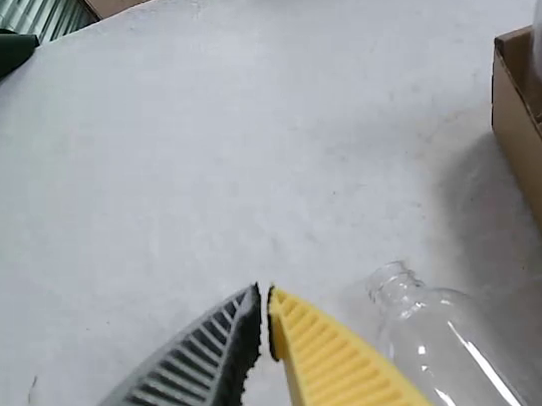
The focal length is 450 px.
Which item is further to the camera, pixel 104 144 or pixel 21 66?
pixel 21 66

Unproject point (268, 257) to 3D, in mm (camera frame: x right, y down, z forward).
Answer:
(-1, 27, 226)

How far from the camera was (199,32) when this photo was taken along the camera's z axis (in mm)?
387

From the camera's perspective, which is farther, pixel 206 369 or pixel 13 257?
pixel 13 257

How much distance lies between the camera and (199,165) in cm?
28.9

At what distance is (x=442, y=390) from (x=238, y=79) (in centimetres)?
24.3

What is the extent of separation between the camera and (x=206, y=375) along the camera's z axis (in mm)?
98

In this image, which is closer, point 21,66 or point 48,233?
point 48,233

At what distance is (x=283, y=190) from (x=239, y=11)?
0.667 feet

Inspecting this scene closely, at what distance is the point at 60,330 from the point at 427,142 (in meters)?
0.221

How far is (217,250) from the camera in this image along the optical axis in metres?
0.244

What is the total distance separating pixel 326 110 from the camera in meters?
0.274

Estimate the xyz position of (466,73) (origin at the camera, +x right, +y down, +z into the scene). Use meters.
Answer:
(0.107, -0.071, 0.248)

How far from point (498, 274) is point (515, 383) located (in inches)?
1.69

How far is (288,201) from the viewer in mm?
244

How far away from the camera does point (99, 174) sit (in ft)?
1.058

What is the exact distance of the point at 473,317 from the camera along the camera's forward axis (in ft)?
0.564
